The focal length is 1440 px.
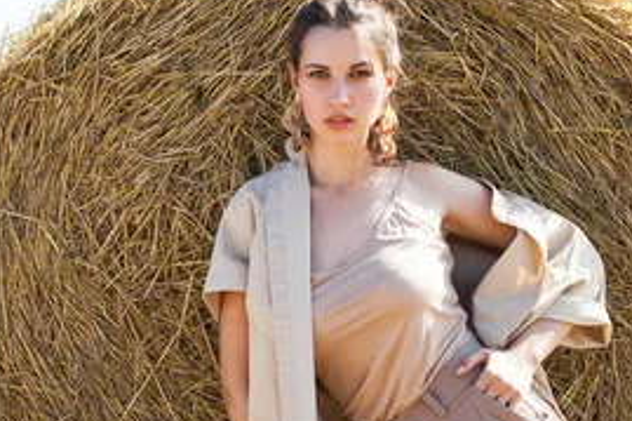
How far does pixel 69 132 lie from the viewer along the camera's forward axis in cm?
365

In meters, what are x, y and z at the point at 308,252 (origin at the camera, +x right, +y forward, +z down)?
(-0.02, 3.26, 0.10)

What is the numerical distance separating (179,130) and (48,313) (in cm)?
57

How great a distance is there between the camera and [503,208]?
342cm

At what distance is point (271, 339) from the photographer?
3.24 metres

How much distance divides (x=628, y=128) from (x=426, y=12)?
1.95 ft

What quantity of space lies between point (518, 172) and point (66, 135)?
45.1 inches

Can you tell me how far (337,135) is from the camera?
328 cm

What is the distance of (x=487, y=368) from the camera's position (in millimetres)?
3225

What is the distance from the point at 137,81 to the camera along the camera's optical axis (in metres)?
3.62

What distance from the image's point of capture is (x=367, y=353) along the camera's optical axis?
3276mm

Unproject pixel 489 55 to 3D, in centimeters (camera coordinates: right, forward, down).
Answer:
(44, 365, -39)

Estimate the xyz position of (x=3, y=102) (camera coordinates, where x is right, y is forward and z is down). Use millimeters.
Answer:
(-772, 3652, -265)

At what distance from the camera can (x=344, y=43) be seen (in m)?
3.21

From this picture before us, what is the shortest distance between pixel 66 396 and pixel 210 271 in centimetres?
62

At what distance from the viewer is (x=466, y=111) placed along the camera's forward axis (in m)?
3.71

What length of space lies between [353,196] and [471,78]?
0.52 m

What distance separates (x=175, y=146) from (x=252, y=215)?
397mm
